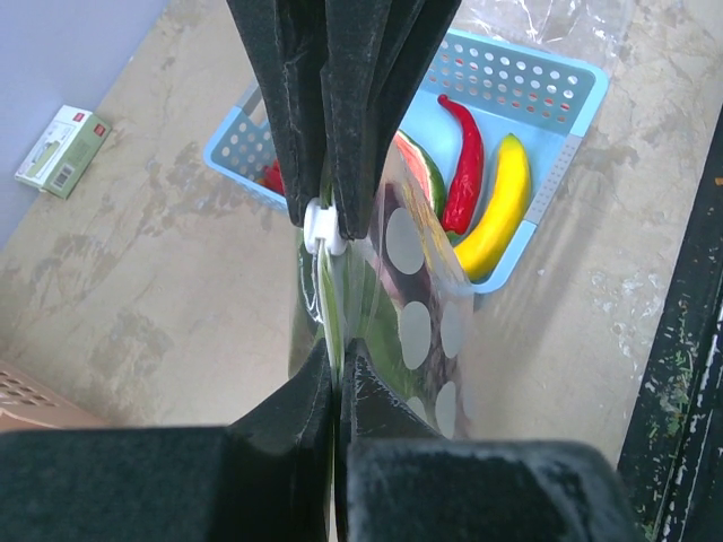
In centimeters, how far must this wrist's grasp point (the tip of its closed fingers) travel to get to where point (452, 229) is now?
26.1

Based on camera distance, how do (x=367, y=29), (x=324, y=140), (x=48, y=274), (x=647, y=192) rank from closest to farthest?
(x=367, y=29) → (x=324, y=140) → (x=647, y=192) → (x=48, y=274)

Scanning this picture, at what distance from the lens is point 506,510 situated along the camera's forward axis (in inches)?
1.15

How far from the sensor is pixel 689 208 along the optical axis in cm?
37.1

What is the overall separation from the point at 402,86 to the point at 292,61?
0.039 m

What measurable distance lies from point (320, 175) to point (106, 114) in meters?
0.604

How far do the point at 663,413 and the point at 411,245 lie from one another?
0.280 meters

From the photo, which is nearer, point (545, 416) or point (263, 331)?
point (545, 416)

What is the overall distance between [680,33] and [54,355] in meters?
0.725

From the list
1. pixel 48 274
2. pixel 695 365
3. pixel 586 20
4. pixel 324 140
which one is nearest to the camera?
pixel 324 140

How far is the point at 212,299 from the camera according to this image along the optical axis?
44.9 cm

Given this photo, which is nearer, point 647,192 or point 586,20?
point 647,192

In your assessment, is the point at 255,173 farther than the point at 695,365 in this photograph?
Yes

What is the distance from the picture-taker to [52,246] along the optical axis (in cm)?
52.5

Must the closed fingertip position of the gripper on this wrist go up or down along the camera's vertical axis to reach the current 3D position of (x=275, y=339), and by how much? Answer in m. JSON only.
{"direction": "down", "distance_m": 0.037}

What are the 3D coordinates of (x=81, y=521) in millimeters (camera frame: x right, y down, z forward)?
(-19, 16, 29)

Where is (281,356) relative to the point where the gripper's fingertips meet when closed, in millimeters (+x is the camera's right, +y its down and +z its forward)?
(-72, 51, 263)

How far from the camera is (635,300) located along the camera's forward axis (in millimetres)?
357

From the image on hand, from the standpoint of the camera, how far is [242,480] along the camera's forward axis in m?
0.039

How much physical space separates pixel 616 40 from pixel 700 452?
38.7 centimetres

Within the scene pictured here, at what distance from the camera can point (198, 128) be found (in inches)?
21.03

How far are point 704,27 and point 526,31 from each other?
0.535 ft

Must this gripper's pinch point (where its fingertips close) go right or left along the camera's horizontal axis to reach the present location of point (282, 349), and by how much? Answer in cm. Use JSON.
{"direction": "left", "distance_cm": 7.1}

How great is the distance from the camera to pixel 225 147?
16.29 inches

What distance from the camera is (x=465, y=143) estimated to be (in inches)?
16.17

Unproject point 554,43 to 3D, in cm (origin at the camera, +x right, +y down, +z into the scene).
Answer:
(19.5, -24.2, 45.5)

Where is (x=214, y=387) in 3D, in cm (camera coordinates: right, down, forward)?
(-14.6, 10.8, 41.6)
